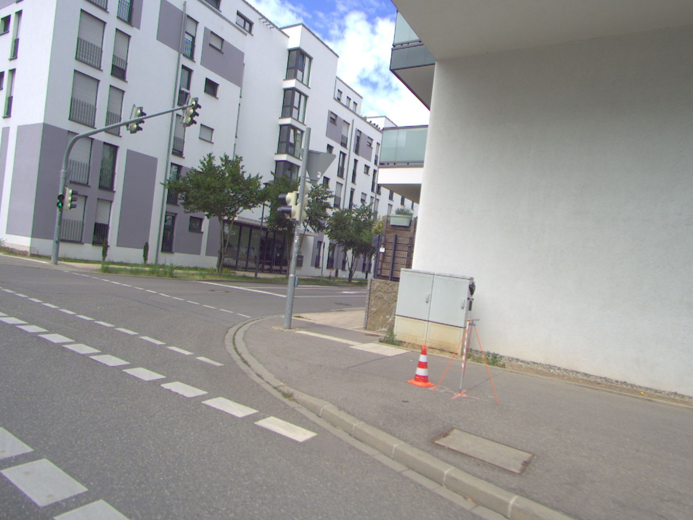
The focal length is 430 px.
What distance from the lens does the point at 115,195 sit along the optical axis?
23676 millimetres

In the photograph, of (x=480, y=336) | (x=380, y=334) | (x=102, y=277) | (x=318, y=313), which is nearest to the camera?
(x=480, y=336)

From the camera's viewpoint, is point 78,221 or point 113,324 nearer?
point 113,324

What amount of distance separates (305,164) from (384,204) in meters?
40.8

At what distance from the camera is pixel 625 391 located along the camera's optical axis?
6.95m

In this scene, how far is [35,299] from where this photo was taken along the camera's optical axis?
9215 millimetres

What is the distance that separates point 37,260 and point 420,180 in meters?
17.3

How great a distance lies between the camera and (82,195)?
2237 centimetres

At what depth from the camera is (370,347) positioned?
8002 mm

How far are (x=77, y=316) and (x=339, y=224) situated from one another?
25.5m

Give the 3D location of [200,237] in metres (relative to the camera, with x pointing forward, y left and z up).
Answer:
(28.42, 9.51, 1.41)

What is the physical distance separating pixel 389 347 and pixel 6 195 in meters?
23.1

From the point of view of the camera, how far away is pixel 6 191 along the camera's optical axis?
22191 millimetres

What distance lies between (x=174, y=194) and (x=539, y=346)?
20.2 m

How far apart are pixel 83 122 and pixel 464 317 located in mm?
22142

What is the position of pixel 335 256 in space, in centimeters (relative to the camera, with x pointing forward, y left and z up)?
(4206, 104, 29)

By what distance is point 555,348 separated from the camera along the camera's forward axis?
824cm

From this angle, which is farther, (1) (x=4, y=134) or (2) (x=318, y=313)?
(1) (x=4, y=134)

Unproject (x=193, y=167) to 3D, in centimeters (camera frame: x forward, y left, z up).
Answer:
(2755, 962, 562)

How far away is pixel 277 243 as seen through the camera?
34793 millimetres

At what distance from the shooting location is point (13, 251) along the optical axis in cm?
2002

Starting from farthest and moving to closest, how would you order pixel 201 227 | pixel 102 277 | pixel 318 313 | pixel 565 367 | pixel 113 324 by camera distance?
pixel 201 227 → pixel 102 277 → pixel 318 313 → pixel 565 367 → pixel 113 324
